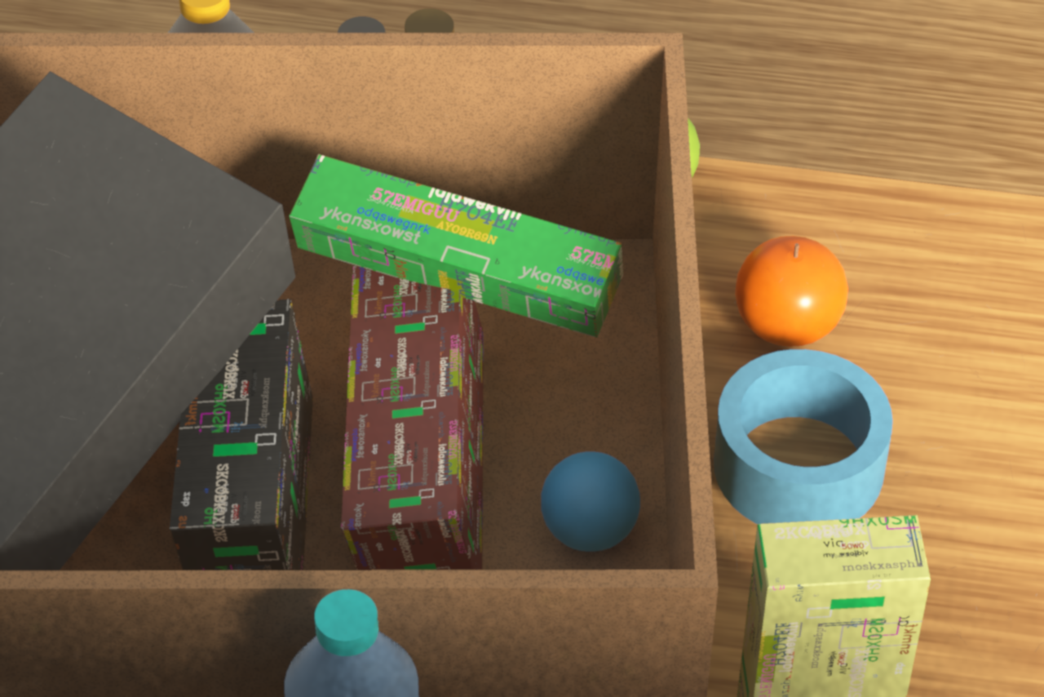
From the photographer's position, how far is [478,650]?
1396 millimetres

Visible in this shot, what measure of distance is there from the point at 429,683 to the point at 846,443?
0.34 m

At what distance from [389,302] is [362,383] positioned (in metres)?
0.06

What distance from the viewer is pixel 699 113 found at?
3.09m

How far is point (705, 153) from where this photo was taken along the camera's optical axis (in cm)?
304.8

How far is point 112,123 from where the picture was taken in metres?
1.53

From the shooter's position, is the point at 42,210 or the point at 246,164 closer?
the point at 42,210

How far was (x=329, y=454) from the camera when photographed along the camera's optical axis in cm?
162.1

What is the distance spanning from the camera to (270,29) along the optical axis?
3.17m

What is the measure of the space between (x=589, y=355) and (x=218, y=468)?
0.28 meters

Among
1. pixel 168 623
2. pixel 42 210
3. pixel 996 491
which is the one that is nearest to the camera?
pixel 168 623

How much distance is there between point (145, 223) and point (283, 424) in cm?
13.5

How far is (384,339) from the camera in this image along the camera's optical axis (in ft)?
5.17

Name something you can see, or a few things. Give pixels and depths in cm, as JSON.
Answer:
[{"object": "ball", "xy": [590, 501], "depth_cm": 153.5}]

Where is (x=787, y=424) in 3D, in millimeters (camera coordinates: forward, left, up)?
(1641, -159, -46)

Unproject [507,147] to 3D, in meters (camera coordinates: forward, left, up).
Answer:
(1.671, 0.009, 0.123)

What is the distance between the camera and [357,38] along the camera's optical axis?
161.0 cm

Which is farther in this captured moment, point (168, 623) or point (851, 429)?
point (851, 429)
